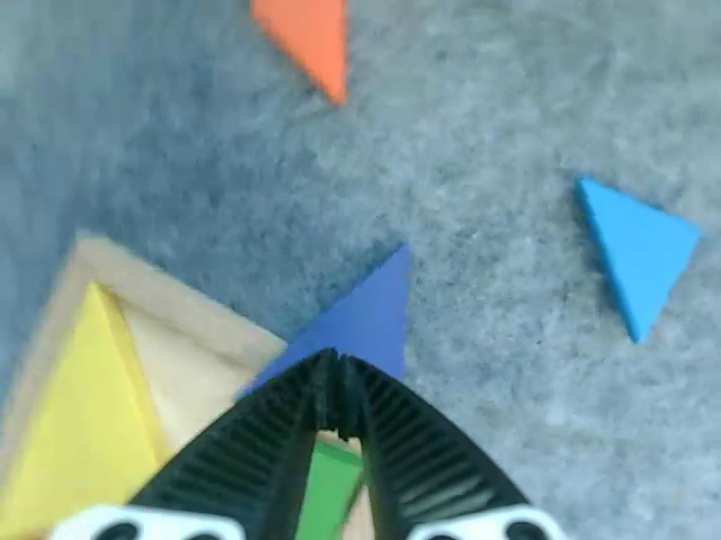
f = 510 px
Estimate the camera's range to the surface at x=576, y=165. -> About 14.6 cm
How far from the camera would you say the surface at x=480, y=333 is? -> About 15.2 cm
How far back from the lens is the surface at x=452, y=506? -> About 8.0 cm
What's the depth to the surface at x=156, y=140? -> About 15.6 cm
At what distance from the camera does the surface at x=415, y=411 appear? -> About 10.2 cm
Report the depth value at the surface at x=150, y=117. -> About 15.6 cm
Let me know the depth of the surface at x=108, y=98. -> About 15.7 cm
